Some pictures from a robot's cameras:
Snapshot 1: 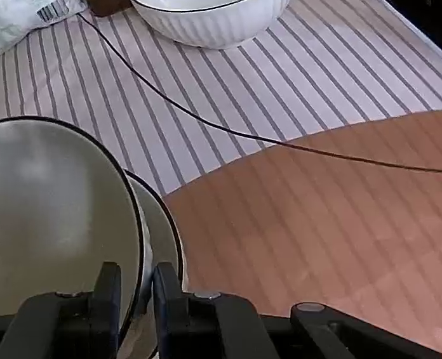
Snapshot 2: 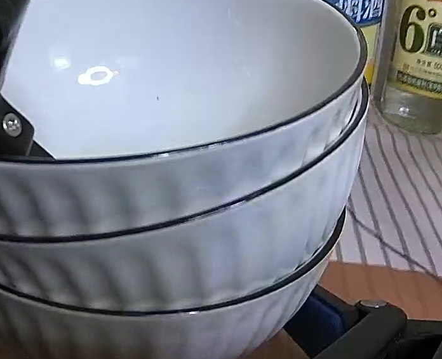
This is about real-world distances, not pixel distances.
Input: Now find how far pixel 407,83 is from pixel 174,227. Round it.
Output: 14 inches.
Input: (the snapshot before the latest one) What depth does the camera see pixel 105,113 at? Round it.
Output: 13 inches.
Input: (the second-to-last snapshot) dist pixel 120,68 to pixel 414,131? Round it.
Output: 9 inches.
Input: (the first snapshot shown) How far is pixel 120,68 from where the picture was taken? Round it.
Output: 14 inches.
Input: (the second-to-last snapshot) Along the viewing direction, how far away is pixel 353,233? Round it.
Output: 10 inches.
